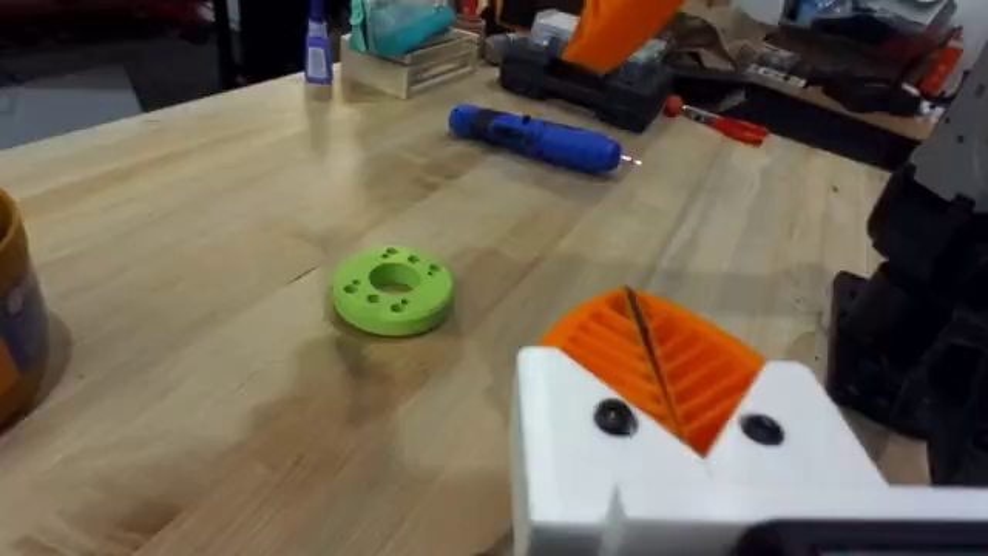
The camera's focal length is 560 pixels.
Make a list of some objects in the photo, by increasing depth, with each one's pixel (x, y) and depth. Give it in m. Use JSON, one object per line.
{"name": "green round disc", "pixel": [382, 291], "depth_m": 0.429}
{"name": "blue electric screwdriver", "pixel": [558, 144], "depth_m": 0.641}
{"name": "wooden box", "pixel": [453, 54], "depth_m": 0.845}
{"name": "red pliers", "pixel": [738, 130], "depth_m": 0.847}

